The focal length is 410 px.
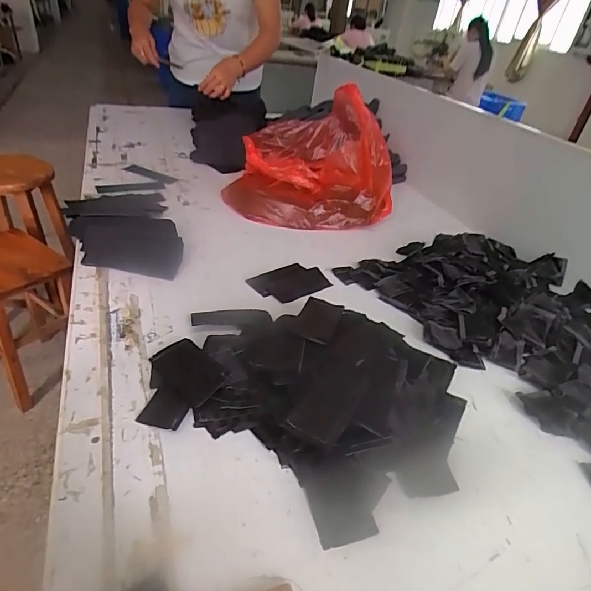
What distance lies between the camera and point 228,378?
0.473m

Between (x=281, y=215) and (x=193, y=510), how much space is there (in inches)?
25.10

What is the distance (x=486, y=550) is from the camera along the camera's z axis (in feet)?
1.259

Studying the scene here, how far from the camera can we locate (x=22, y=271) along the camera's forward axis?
116.7 cm

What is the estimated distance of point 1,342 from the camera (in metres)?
1.156

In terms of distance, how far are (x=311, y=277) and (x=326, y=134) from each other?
0.530 meters

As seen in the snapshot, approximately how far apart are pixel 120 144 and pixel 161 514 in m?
1.176

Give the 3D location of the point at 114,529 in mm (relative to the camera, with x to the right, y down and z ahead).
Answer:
(-159, 206, 360)

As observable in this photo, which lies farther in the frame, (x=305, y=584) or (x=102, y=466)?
(x=102, y=466)

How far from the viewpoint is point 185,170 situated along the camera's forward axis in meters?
1.113

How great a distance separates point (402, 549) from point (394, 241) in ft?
2.050

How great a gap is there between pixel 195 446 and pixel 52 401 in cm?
116.2

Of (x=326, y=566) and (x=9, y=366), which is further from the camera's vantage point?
(x=9, y=366)

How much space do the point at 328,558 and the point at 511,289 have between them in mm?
568

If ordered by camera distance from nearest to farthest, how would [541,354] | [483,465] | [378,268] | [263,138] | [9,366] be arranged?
1. [483,465]
2. [541,354]
3. [378,268]
4. [263,138]
5. [9,366]

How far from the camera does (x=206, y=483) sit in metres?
0.402

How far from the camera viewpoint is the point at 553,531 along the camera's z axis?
0.407 m

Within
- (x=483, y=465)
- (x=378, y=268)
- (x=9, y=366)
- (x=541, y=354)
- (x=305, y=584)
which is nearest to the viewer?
(x=305, y=584)

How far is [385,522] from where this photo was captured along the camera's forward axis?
1.275 feet

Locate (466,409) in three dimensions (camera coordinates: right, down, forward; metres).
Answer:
(0.214, 0.143, 0.512)

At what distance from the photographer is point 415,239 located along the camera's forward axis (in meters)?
0.896

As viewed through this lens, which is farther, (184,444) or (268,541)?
(184,444)

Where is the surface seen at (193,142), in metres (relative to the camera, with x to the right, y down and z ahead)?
(-0.314, -0.470, 1.255)
